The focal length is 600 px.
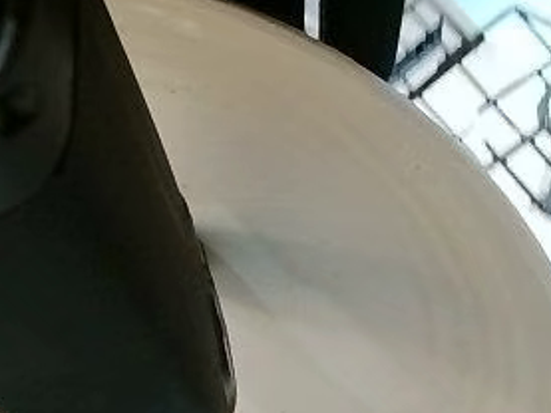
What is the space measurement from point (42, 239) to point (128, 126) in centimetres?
1.6

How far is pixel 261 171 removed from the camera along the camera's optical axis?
0.116 meters

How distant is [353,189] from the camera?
0.357ft

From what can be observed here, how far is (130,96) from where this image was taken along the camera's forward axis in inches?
2.63

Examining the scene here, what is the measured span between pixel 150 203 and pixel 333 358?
9.1 cm

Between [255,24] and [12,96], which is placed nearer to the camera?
[12,96]

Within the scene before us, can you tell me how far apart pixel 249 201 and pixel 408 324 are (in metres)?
0.043

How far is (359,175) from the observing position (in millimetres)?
105

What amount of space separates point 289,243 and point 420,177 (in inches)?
1.51

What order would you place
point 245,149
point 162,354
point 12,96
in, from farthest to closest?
point 245,149, point 162,354, point 12,96

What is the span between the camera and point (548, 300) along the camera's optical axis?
0.112 metres

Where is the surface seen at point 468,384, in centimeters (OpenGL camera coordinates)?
(4.1, -3.8, -13.3)

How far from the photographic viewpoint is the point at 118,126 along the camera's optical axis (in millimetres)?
63

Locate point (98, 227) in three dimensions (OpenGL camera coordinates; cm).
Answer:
(-1.9, -0.2, -6.4)

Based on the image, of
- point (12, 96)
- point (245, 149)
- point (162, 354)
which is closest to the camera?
point (12, 96)

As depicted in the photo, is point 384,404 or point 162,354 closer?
point 162,354

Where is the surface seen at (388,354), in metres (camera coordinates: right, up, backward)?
(0.026, -0.034, -0.140)

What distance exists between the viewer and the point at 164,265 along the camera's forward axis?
2.97 inches

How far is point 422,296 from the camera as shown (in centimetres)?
12.4

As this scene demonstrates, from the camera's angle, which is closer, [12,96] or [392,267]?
[12,96]

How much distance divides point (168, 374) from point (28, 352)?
0.020 m

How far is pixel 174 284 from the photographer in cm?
7.8
